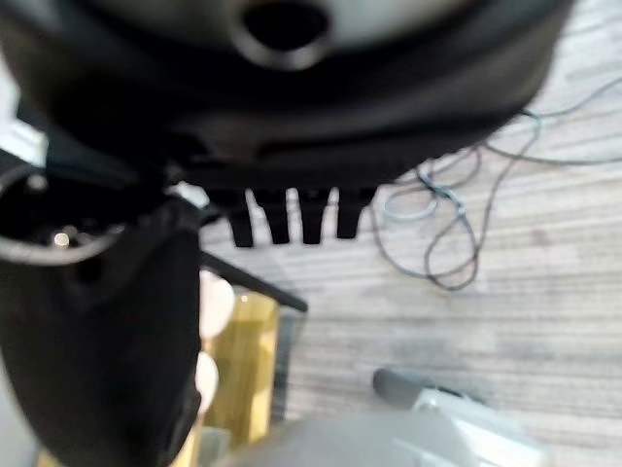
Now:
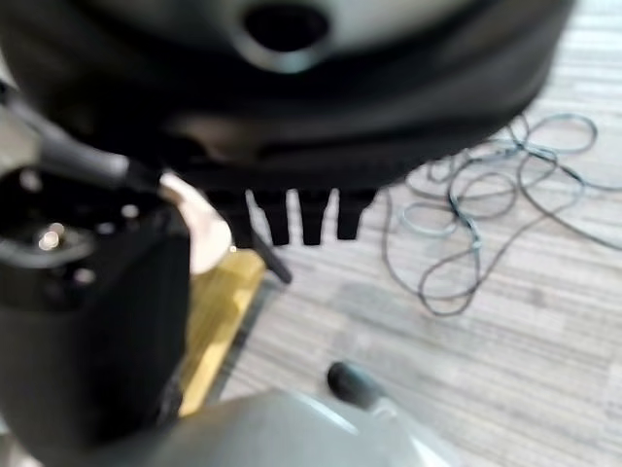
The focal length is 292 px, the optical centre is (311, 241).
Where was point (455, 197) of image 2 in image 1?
[425, 175]
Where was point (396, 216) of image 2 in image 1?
[379, 213]
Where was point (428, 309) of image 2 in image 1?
[442, 288]
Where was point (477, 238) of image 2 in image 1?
[460, 205]
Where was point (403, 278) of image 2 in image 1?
[408, 267]
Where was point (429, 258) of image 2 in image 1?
[424, 239]
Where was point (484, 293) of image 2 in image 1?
[488, 252]
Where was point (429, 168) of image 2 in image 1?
hidden
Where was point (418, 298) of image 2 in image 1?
[429, 280]
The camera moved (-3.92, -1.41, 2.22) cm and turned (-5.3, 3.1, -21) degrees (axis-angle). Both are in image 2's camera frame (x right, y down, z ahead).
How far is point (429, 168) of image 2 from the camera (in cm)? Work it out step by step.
In image 1: hidden, so can't triangulate
Depth ≈ 66.8 cm
